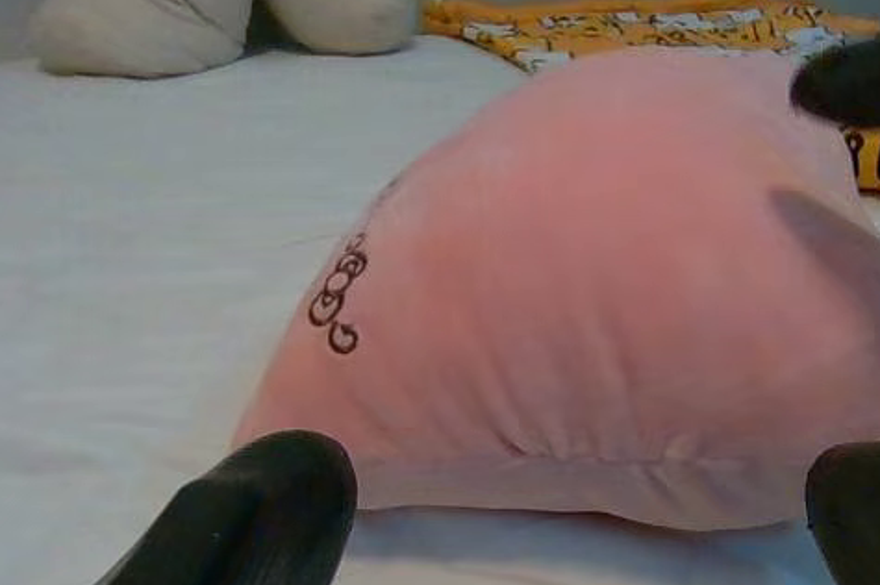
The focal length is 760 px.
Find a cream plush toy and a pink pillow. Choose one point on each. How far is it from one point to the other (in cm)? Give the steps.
Cream plush toy: pixel (134, 13), depth ≈ 89.0 cm
Pink pillow: pixel (627, 297), depth ≈ 24.3 cm
Offset across the image ≈ 65.5 cm
Depth offset = 89.0 - 24.3 = 64.7 cm
Straight-line distance = √(offset across the image² + depth offset²) = √(65.5² + 64.7²) = 92.1 cm
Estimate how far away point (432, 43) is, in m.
1.108
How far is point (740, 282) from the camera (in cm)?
23.5
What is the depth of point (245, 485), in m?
0.076
